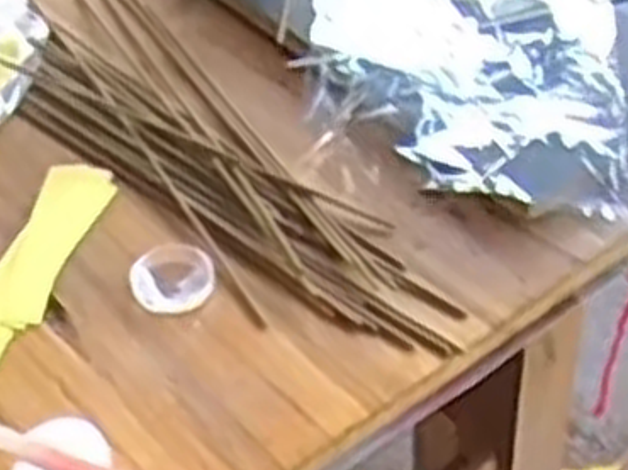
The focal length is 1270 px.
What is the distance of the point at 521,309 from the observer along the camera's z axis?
0.589 m

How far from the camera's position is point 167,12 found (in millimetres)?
773

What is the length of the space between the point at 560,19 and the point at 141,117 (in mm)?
244

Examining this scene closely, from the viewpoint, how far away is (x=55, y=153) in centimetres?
67.5

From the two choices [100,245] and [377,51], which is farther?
[377,51]

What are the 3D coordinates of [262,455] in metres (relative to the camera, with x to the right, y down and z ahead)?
(-0.021, 0.091, 0.532)

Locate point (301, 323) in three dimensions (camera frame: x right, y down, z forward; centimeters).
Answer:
(-0.5, 4.0, 58.4)

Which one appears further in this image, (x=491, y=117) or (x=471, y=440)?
(x=471, y=440)

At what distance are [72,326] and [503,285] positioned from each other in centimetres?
20.0

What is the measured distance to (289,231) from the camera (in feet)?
2.034

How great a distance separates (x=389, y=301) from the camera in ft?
1.944

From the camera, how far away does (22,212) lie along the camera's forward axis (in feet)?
2.115

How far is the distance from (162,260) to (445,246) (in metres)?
0.136

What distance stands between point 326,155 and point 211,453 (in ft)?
0.583

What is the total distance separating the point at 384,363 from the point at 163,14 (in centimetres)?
30.5

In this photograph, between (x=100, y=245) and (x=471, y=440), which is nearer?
(x=100, y=245)

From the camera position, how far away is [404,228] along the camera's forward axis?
62.7cm

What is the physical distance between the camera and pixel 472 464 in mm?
743

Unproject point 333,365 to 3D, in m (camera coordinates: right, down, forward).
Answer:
(0.009, 0.058, 0.566)

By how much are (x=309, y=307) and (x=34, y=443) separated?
0.142 metres

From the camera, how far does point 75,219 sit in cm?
63.1
